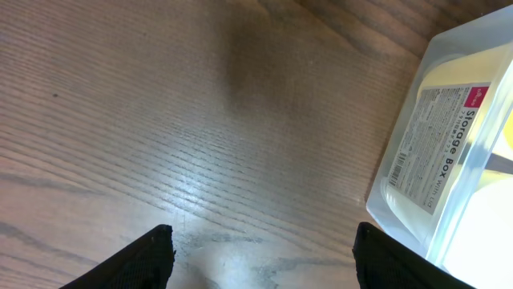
**What is the Euclidean distance from the gripper fingertips to the container @ (441, 197)?
A: 6.4 cm B: 21.1 cm C: 38.5 cm D: 11.6 cm**
D

